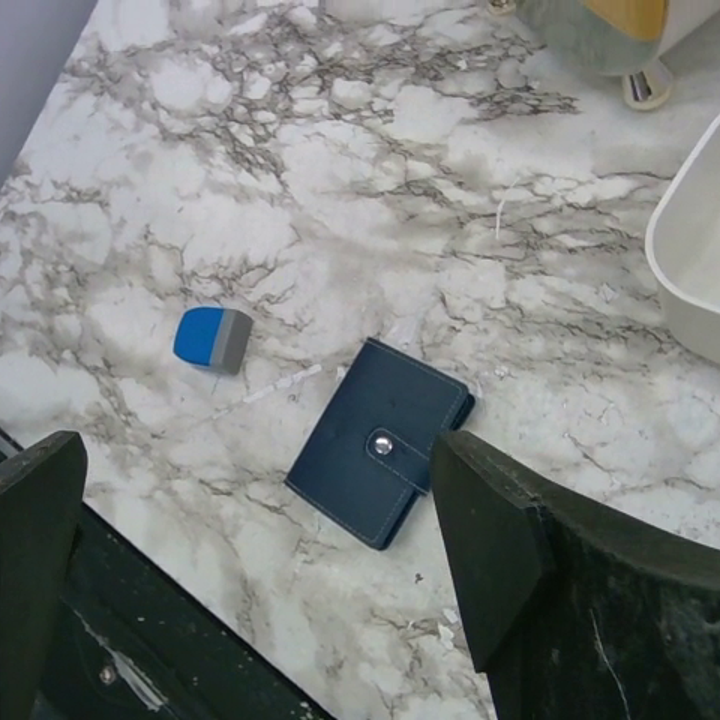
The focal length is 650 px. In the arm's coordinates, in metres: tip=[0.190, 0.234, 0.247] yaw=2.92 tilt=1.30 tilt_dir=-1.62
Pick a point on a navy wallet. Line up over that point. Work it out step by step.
Navy wallet: pixel (360, 468)
Spot straight below the gripper: (506, 538)
Error right in the image ≈ -0.072 m
Error up in the image ≈ 0.042 m
Image right, in the arm's axes = (cos(yaw), sin(yaw)) = (cos(2.92), sin(2.92)) = (-0.976, 0.220)
Image up, in the arm's axes = (-sin(yaw), cos(yaw)) = (-0.220, -0.976)
Move = error right × image right + error up × image up = -0.072 × (-0.976, 0.220) + 0.042 × (-0.220, -0.976) = (0.061, -0.057) m
Goal = tip + move = (0.190, 0.234) + (0.061, -0.057) = (0.251, 0.177) m
Distance to move = √(0.061² + (-0.057)²) = 0.083 m
Lined up before moving (within 0.02 m)? 0.083 ≥ 0.02, so no
